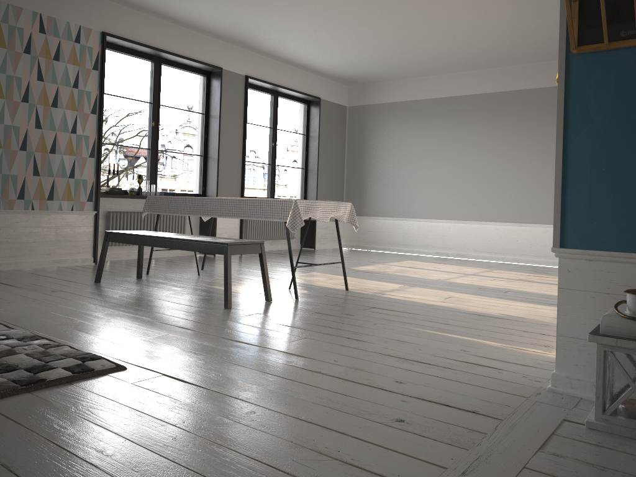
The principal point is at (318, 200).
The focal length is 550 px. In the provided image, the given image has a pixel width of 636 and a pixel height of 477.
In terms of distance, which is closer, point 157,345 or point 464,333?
point 157,345

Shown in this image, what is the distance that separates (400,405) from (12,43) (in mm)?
5288

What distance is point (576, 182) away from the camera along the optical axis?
227 cm

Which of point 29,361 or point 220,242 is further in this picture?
point 220,242

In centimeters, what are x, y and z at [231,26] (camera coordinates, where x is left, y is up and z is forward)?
(111, 223, 701)

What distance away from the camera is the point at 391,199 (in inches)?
378

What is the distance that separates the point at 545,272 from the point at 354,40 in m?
3.92

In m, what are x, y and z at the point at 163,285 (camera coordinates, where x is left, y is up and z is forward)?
(1.35, -0.74, 4.80)

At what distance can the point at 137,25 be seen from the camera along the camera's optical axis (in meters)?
6.57

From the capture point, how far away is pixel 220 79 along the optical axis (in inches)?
300

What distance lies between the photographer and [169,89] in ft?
147

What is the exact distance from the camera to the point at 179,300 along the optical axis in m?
4.10

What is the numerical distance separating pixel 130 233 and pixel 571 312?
352 centimetres

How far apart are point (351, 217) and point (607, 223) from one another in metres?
2.84

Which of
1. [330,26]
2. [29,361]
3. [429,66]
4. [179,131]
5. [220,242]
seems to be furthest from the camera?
[179,131]

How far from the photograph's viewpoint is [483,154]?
8.64 m

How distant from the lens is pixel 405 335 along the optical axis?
3.22 metres

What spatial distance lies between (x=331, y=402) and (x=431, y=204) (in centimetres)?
735

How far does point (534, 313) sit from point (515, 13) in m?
3.71

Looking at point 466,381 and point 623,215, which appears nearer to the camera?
point 623,215

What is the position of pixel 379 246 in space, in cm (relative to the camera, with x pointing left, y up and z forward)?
(-109, -80, 970)

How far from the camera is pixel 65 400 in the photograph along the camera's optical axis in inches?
78.2

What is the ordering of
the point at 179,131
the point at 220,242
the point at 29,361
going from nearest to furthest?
1. the point at 29,361
2. the point at 220,242
3. the point at 179,131
